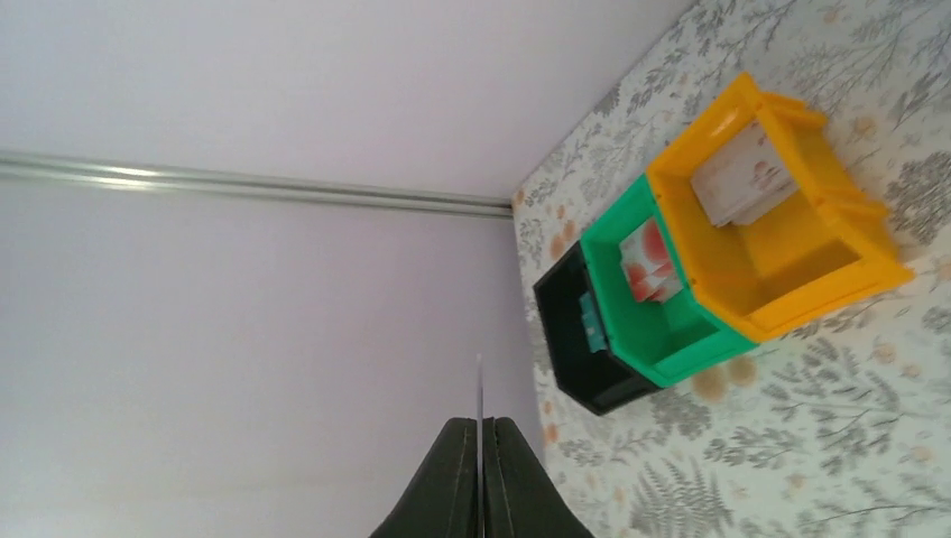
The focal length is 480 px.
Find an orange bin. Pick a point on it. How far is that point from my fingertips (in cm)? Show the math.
Where the fingertips would meet: pixel (487, 444), depth ~ 9.5 cm
Orange bin: pixel (781, 269), depth ~ 41.0 cm
Forward = object depth - fingertip depth = 41.0 - 9.5 = 31.5 cm
Right of the fingertips ~ 25.9 cm
Down from the fingertips ~ -3.7 cm
Total distance = sqrt(forward**2 + right**2 + down**2) = sqrt(31.5**2 + 25.9**2 + (-3.7)**2) = 40.9 cm
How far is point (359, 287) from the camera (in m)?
0.780
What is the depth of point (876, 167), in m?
0.349
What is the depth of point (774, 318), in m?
0.376
